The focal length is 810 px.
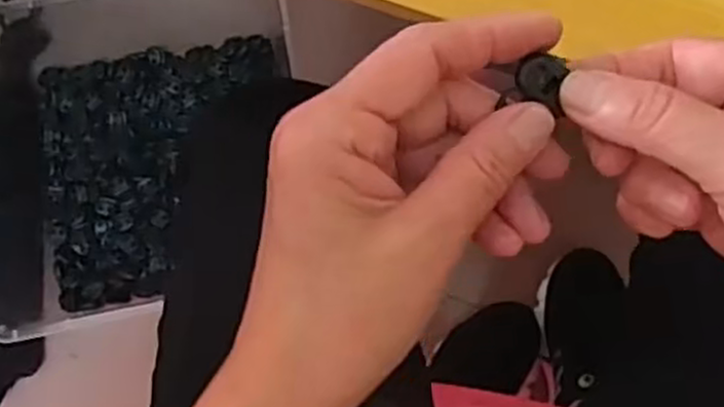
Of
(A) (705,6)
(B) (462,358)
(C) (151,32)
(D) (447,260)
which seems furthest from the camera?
(C) (151,32)

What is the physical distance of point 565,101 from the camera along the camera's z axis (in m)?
0.244

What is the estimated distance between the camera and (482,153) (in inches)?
9.39

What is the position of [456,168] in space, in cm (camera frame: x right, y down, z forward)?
(2.8, -1.1, 23.7)

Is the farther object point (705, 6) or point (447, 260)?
point (705, 6)

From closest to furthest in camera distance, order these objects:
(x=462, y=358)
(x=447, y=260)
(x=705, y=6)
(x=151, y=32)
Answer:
(x=447, y=260) → (x=705, y=6) → (x=462, y=358) → (x=151, y=32)

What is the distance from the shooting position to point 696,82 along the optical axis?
0.819ft

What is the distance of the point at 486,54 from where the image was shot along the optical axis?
0.793 feet

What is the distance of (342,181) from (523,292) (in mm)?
619

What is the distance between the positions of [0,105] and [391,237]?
0.708m

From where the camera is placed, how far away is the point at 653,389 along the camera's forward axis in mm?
677

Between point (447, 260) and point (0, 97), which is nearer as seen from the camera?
point (447, 260)

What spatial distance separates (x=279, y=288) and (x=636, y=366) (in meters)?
0.547

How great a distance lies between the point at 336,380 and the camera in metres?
0.232

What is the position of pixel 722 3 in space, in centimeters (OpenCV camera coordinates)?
(15.9, -8.8, 35.1)

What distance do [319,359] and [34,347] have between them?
646 millimetres

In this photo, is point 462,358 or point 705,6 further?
point 462,358

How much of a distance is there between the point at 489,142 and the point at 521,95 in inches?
0.89

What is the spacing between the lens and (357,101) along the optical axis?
231 millimetres

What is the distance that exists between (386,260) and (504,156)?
50 millimetres

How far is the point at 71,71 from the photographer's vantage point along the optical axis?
2.675 ft

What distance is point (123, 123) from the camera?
0.822 meters

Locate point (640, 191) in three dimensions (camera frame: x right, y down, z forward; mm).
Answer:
(89, -4, 257)
